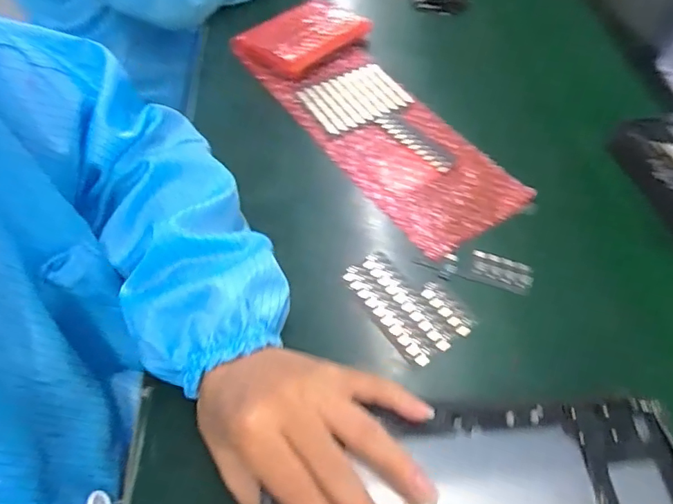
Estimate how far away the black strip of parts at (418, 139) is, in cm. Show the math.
Edge pixels: (378, 116), (449, 170)
Physical size ≈ 8.8 cm
Size in the image = √((449 − 378)² + (170 − 116)²) = 89 px
Focal length ≈ 490 px
Distance = focal length × physical size ÷ size in the image = 490 × 8.8 ÷ 89 = 48.4 cm
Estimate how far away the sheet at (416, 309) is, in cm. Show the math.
Edge pixels: (368, 254), (446, 351)
Physical size ≈ 9.7 cm
Size in the image = √((446 − 368)² + (351 − 254)²) = 124 px
Distance = focal length × physical size ÷ size in the image = 490 × 9.7 ÷ 124 = 38.3 cm
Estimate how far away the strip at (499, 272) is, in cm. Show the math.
Edge pixels: (469, 262), (533, 282)
Physical size ≈ 5.4 cm
Size in the image = √((533 − 469)² + (282 − 262)²) = 67 px
Distance = focal length × physical size ÷ size in the image = 490 × 5.4 ÷ 67 = 39.5 cm
